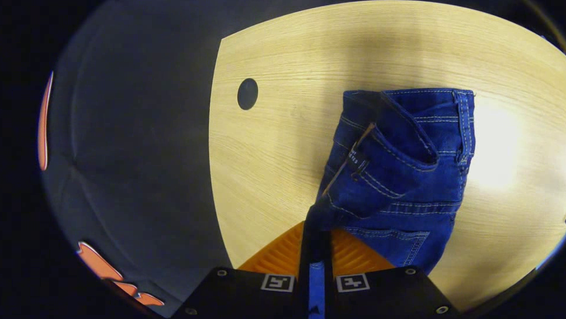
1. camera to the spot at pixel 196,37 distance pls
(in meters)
0.288m.
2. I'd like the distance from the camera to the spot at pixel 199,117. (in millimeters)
381mm.
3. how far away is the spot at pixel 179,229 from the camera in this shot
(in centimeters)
38.8cm.
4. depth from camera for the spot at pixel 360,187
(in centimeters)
12.4cm.
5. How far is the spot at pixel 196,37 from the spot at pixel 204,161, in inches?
12.6in.
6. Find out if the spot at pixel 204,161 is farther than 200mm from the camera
Yes.
